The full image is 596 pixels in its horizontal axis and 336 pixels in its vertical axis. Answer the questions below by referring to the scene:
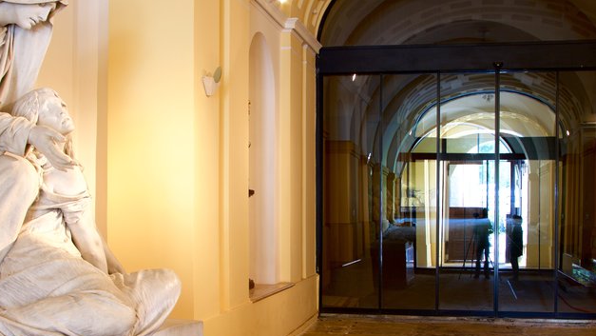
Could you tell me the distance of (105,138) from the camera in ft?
21.9

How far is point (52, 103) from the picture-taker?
13.2ft

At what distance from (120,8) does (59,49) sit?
1.83ft

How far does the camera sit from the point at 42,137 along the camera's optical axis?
3.77m

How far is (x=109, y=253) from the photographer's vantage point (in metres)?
4.59

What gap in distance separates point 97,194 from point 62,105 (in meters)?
2.65

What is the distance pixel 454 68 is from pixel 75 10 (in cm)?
735

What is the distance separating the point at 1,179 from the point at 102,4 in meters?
3.17

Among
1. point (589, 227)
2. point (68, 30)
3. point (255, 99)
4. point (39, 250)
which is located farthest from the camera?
point (589, 227)

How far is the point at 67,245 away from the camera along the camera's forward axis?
4.16 meters

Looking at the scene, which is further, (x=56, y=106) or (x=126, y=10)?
(x=126, y=10)

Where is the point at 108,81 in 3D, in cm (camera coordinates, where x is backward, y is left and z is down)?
(-661, 140, -64)

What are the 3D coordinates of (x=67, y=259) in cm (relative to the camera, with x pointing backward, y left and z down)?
(-394, 101, 40)

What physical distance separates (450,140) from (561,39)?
2107mm

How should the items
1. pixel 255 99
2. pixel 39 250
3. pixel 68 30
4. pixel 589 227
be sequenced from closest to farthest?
pixel 39 250, pixel 68 30, pixel 255 99, pixel 589 227

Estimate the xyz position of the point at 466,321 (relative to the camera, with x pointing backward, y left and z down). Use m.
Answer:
(-12.71, -2.32, 2.12)

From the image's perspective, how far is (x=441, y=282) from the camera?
44.9 feet

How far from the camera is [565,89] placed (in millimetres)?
13837

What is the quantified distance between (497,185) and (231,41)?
7068mm

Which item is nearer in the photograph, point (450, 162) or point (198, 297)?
point (198, 297)

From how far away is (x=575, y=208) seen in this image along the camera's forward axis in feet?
44.8

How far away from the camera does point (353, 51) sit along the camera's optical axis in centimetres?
1307

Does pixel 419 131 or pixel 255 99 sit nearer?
pixel 255 99
